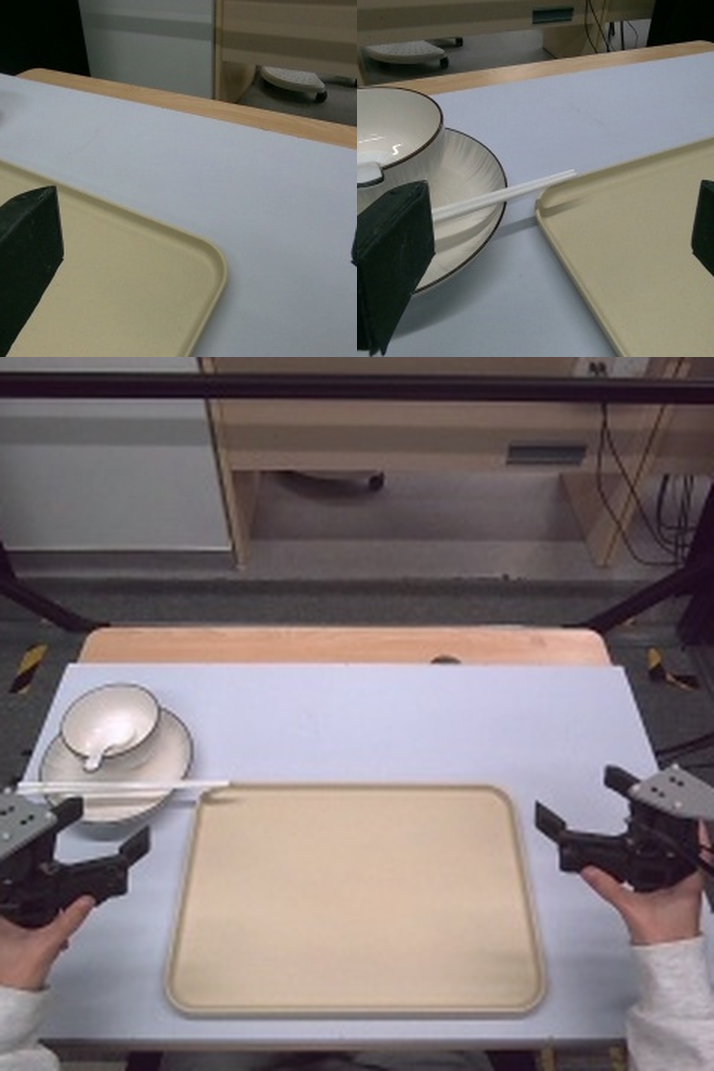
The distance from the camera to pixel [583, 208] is 27.3 cm.
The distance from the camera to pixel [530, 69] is 50.8 cm.
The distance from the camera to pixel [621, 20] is 156.0 cm.
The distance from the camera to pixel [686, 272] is 23.4 cm.
